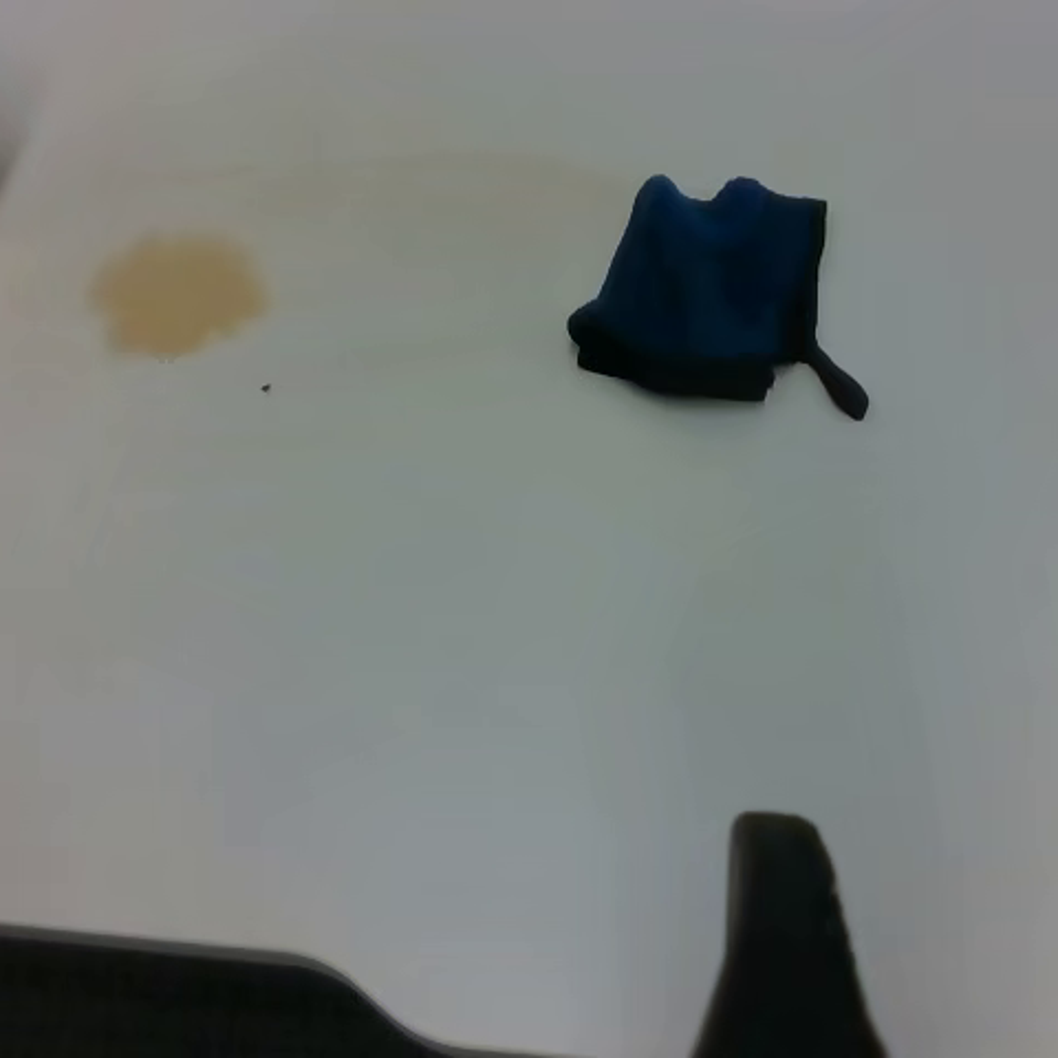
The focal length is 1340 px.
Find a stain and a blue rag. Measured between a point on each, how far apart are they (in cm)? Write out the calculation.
Stain: pixel (177, 292), depth ≈ 62.7 cm
Blue rag: pixel (706, 303), depth ≈ 60.4 cm
Difference across the image ≈ 24.4 cm
Depth difference = 62.7 - 60.4 = 2.3 cm
Total distance = √(difference across the image² + depth difference²) = √(24.4² + 2.3²) = 24.5 cm
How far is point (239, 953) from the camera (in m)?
0.467
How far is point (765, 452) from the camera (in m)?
0.575
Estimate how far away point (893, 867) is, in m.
0.479
